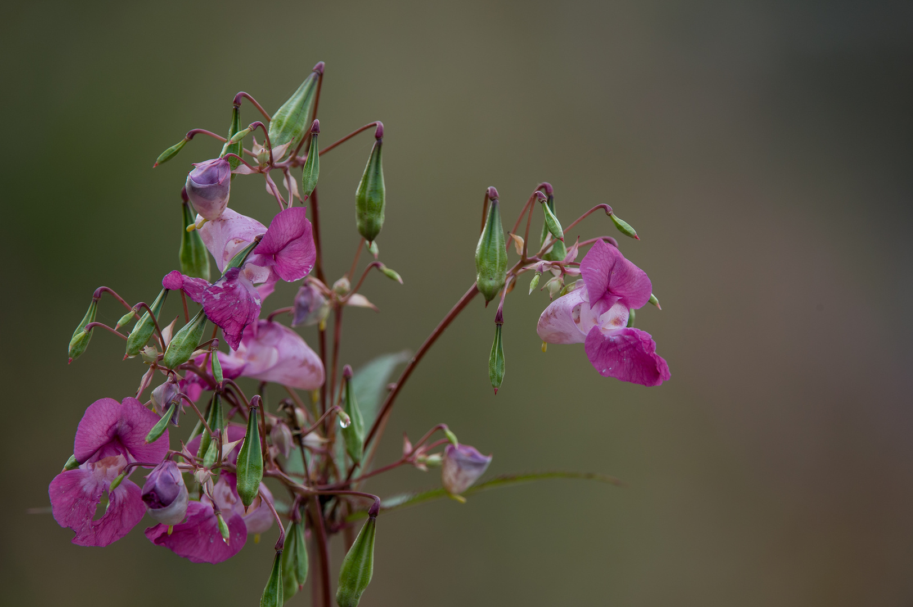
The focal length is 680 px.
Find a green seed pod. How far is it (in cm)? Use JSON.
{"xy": [370, 193], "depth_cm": 15.4}
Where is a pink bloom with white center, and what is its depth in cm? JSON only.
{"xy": [607, 318], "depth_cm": 14.9}
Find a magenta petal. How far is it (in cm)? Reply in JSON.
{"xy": [201, 535], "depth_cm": 14.4}
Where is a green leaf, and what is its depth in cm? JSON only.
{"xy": [483, 487], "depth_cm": 17.7}
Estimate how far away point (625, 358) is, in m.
0.141
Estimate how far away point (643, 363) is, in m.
0.141
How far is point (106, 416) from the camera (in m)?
0.133
